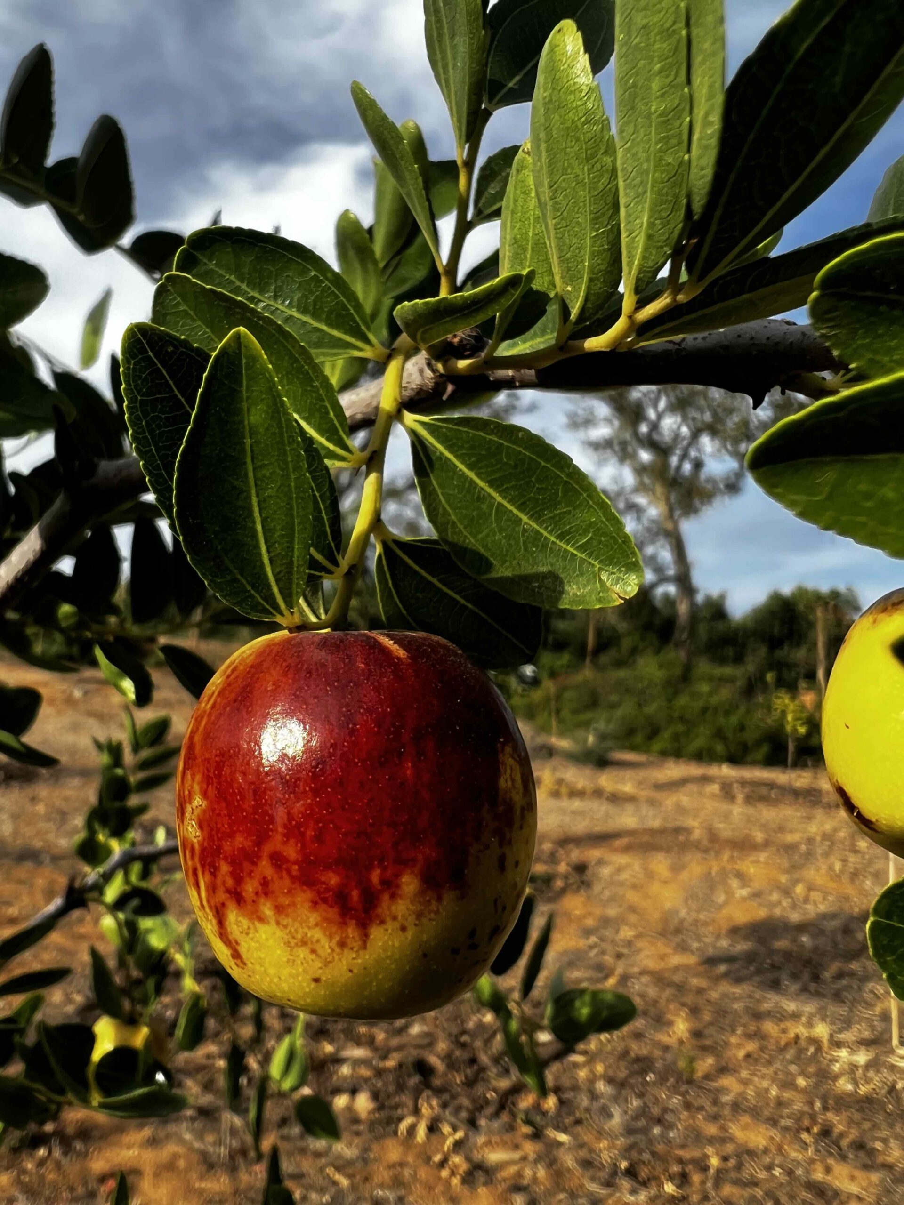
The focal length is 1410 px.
whats closer to the camera the fruit stem at column 369, row 487 or the green leaf at column 576, row 175
A. the green leaf
B. the fruit stem
A
Confirm or deny: the jujube fruit at column 353, row 820 is wider than 1.6 centimeters.
A. Yes
B. No
A
Tell me how long the fruit stem at column 369, row 487 is, end to end.
A. 3.3 centimeters
B. 6.3 centimeters
A
What's the 3D distance the fruit stem at column 369, row 487 to the green leaf at column 576, row 175?
A. 1.0 centimeters
B. 4.2 centimeters
C. 2.0 centimeters
B
How long is the green leaf at column 576, row 175, as best you can tell?
A. 5.9 centimeters
B. 12.7 centimeters
C. 1.3 centimeters
D. 2.8 centimeters
D
What's the fruit stem at column 369, row 487's width?
0.2 centimeters.
Work out how far the jujube fruit at column 353, row 820 is from the camera's viewpoint.
A. 14.0 centimeters
B. 6.9 centimeters
A
